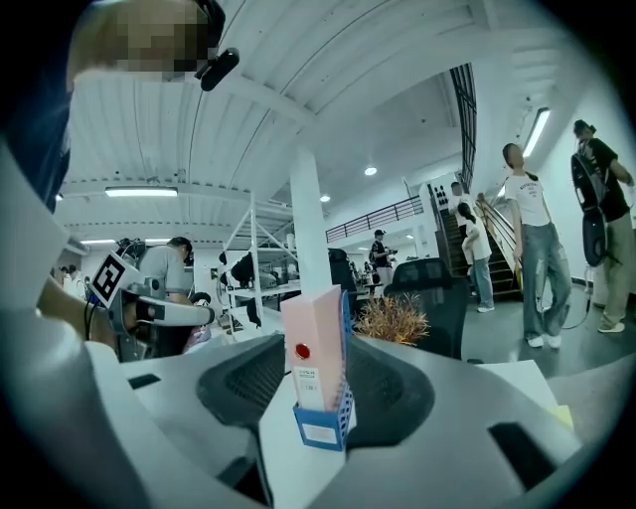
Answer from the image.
[request] What is the true 3D distance from the surface at (364, 186) to the office chair at (437, 299)?
[reply] 715.2 centimetres
[request] From this vantage point, how far off is the surface at (292, 345)?
[reply] 21.0 centimetres
[request] Could you estimate how far the surface at (432, 305) is from the camera?
[reply] 66.9 centimetres
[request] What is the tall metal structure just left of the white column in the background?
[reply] It is a white metal shelving rack.
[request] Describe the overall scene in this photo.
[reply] A wide, fisheye view shows a large white indoor workspace with a high ceiling, a staircase and an upper level with railings. Several people stand around in the background, along with dark chairs and a shelving rack. In the foreground, a pink file box stands in a blue holder.
[request] Need depth of the office chair at (437, 299) from the camera.
[reply] 65.8 centimetres
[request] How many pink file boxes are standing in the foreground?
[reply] There is one pink file box.
